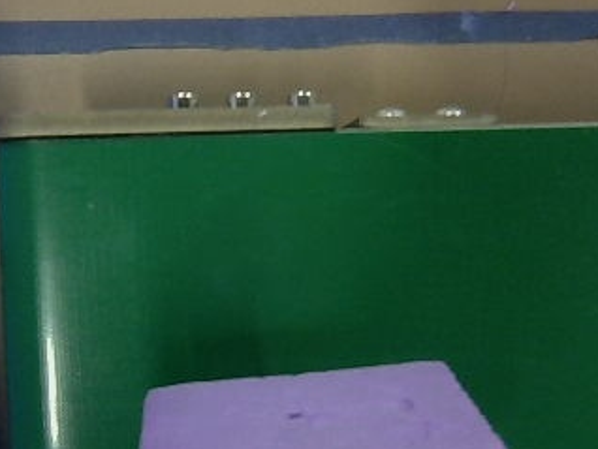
Looking through the camera, the spot at pixel column 273, row 258 is about 19.8 cm away.
In camera coordinates, the spot at pixel column 200, row 46 has a depth of 26.3 cm.
The depth of the spot at pixel column 314, row 401 is 14.0 cm.
